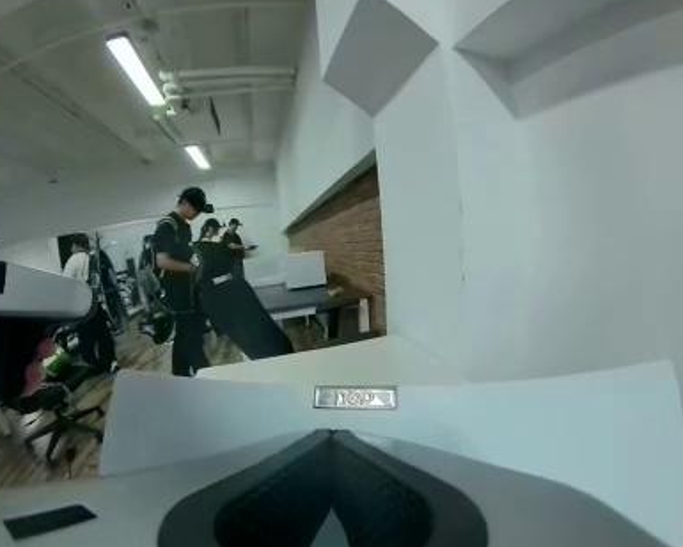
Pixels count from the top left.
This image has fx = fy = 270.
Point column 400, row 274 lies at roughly 79 cm from the camera.
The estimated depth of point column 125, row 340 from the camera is 334 cm.
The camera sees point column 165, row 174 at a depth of 431 cm.
